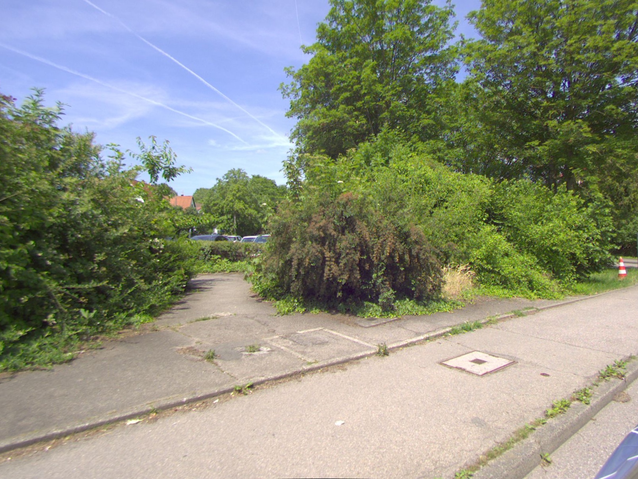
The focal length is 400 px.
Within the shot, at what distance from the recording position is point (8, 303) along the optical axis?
446 centimetres

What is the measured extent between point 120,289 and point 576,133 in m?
16.7

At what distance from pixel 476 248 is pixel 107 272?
325 inches

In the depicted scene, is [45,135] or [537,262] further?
[537,262]

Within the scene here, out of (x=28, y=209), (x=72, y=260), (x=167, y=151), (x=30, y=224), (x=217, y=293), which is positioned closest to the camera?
(x=30, y=224)

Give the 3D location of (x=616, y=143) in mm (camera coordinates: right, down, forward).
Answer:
(11525, -3569, 15098)

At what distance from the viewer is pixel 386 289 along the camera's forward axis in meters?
7.28

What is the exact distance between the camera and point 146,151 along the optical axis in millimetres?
10275

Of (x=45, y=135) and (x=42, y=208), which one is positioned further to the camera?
(x=45, y=135)

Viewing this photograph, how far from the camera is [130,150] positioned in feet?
33.8

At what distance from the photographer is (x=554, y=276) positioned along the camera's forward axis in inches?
391

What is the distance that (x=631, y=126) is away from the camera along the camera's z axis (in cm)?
1847

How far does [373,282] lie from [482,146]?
103 feet

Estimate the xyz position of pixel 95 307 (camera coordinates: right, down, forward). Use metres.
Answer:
(-3.05, 0.89, 5.49)

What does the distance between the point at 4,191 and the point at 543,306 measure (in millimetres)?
8626

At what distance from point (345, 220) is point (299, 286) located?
4.07 ft

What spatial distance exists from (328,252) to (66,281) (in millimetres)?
3602

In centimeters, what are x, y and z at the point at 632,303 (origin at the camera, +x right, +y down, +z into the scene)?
(638, 126, 796)

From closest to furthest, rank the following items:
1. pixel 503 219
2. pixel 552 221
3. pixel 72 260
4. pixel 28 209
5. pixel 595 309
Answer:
pixel 28 209 < pixel 72 260 < pixel 595 309 < pixel 552 221 < pixel 503 219

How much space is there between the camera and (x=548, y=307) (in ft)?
24.0

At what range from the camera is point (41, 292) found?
461 centimetres

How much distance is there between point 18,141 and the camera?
5.55 m

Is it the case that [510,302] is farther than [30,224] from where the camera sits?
Yes
